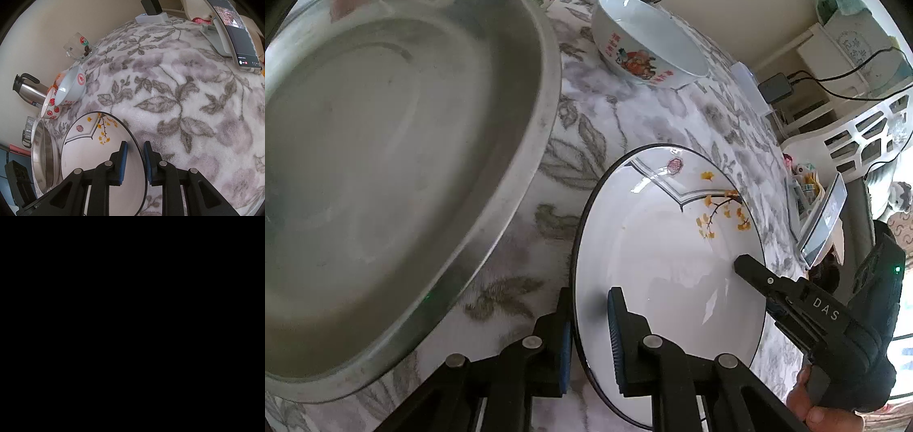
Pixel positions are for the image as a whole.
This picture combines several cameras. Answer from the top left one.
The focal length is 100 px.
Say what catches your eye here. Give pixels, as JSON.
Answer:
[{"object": "glass mug", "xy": [77, 48]}, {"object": "steel thermos", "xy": [29, 89]}, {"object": "stand", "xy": [217, 41]}, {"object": "power strip", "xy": [152, 15]}]

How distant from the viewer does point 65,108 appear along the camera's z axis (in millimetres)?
264

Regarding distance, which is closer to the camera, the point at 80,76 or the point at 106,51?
the point at 80,76

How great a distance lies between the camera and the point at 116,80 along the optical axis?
187 millimetres

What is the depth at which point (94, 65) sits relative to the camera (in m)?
0.258

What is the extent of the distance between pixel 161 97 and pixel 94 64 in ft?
0.800

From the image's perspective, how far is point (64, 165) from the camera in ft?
0.503

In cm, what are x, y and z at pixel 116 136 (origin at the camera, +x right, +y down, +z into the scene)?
(-2.5, 2.7, 14.0)

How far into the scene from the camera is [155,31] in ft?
0.646

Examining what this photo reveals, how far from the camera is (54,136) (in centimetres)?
25.5

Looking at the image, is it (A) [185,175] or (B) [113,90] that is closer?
(A) [185,175]

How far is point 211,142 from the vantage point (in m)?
0.089

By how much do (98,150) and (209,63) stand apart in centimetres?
22.9

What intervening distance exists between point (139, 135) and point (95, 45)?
0.429m

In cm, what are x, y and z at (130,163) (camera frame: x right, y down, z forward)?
(-0.5, 5.7, 11.7)

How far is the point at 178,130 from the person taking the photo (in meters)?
0.112

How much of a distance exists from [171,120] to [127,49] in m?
0.203

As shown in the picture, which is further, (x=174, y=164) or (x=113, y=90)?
(x=113, y=90)
